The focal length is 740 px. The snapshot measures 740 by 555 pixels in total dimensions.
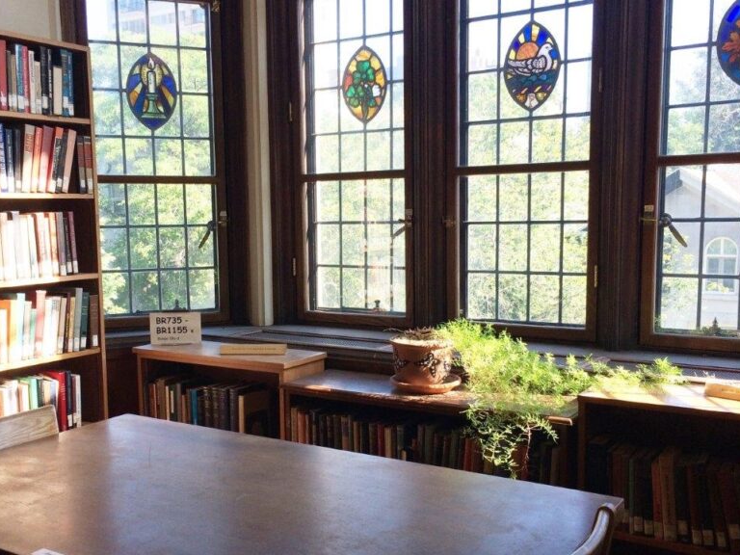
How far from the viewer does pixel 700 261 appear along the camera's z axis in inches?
123

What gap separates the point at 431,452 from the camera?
3046 millimetres

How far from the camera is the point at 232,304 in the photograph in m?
4.22

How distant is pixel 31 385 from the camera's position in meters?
3.25

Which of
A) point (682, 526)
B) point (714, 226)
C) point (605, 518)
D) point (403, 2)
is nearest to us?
point (605, 518)

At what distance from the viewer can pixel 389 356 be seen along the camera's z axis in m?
3.41

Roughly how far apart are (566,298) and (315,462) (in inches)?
69.2

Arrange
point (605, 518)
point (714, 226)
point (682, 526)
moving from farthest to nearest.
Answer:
point (714, 226) → point (682, 526) → point (605, 518)

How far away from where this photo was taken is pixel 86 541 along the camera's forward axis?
1.53m

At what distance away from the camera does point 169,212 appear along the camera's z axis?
401cm

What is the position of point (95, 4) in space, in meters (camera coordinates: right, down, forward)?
(-1.42, -1.42, 3.79)

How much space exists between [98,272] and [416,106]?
68.0 inches

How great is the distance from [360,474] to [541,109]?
2.10 metres

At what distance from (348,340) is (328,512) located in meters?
1.98

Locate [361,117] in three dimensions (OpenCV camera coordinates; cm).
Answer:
(-4, -83, 387)

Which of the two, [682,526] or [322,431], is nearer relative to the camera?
[682,526]

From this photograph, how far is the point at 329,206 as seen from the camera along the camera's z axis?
13.2 feet

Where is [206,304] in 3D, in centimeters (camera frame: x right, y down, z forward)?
(-93, 16, 417)

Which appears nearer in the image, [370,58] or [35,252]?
[35,252]

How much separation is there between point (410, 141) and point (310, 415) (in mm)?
1425

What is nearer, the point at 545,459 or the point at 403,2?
the point at 545,459

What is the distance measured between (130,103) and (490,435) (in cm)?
253

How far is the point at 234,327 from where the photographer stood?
13.6ft
